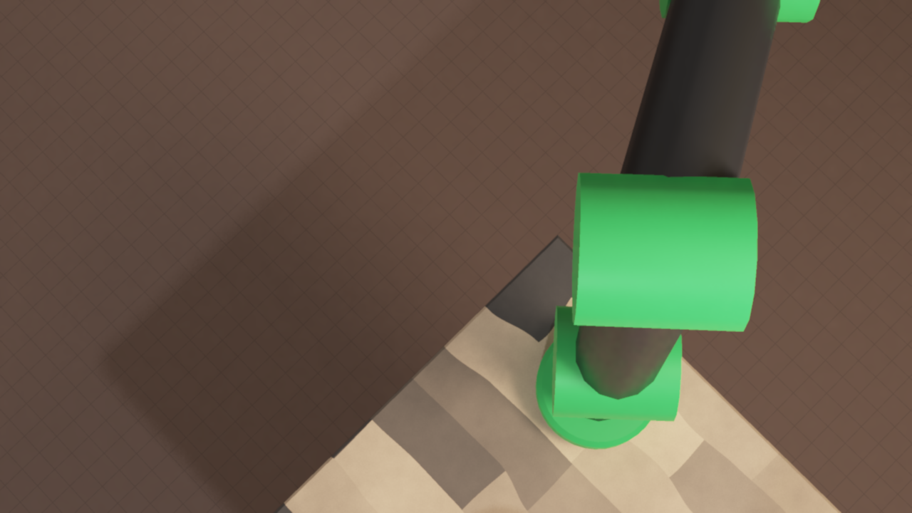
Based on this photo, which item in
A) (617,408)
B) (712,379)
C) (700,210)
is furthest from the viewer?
(712,379)

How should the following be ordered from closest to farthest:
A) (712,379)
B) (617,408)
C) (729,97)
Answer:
1. (729,97)
2. (617,408)
3. (712,379)

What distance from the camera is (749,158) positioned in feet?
5.895

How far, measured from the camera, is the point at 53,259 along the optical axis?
1803 mm

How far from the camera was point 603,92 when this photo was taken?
1.819 m

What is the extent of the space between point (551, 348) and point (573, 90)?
2.734ft

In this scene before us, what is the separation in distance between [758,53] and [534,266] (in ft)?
1.409

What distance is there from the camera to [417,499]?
1.055m

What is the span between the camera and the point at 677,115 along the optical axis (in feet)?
2.113

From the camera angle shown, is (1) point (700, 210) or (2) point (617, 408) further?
(2) point (617, 408)

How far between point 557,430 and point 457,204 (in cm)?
79.6

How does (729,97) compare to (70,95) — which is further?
(70,95)

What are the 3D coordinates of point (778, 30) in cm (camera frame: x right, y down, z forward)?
(41.5, -29.1, 182.6)

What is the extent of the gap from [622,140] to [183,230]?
570 mm

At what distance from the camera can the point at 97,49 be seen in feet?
6.076

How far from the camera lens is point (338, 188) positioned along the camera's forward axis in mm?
1808

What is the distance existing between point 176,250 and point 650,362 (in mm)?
1143

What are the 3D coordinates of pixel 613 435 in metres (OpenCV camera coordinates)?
(0.113, 0.129, 1.024)

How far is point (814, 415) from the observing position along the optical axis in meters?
1.737

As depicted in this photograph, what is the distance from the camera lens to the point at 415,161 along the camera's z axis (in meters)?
1.811

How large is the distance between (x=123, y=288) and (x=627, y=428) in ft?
3.103

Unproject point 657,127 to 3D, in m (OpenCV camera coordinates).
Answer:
(0.092, -0.058, 0.644)

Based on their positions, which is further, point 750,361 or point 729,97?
point 750,361
